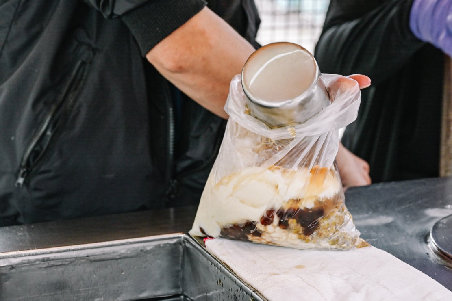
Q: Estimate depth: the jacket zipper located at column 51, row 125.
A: about 84.4 centimetres
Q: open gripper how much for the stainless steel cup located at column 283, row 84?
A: about 8.4 centimetres
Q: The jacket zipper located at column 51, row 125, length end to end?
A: about 18.9 centimetres
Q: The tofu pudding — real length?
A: about 15.7 centimetres
